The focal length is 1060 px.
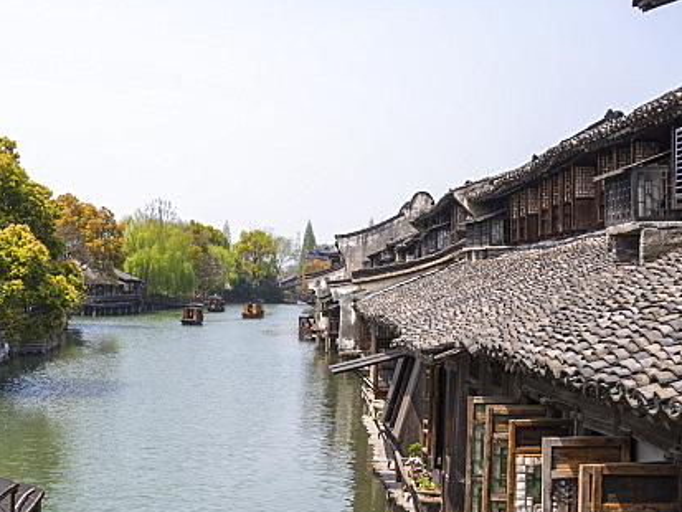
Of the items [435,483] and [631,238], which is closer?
[631,238]

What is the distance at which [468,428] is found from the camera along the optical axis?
1084 centimetres

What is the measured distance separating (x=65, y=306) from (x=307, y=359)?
51.3ft

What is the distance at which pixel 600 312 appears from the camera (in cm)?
826

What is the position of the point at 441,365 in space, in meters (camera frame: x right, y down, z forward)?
(1.37, 1.54, 15.13)

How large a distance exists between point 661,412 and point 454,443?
774 cm

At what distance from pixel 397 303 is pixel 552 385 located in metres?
10.9

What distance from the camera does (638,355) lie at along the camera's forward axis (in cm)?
649

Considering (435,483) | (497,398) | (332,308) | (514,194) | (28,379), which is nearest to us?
(497,398)

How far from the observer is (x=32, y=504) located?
46.8 feet

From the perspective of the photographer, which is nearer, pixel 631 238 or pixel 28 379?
pixel 631 238

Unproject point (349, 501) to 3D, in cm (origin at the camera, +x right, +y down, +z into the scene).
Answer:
(15, 498, 2159)

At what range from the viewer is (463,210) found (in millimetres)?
29906

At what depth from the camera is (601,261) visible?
11.9m

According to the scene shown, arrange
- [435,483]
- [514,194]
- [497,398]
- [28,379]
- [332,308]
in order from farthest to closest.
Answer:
[332,308] > [28,379] > [514,194] > [435,483] > [497,398]

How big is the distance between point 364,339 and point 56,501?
1411 cm

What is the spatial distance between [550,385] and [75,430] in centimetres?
2272

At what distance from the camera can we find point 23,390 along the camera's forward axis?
3657 cm

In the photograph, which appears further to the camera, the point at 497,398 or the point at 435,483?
the point at 435,483

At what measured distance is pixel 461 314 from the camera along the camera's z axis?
484 inches

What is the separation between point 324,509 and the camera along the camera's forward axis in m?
20.7

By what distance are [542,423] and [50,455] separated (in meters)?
19.3

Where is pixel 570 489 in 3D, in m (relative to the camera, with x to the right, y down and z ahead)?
(1.35, 1.40, 6.53)
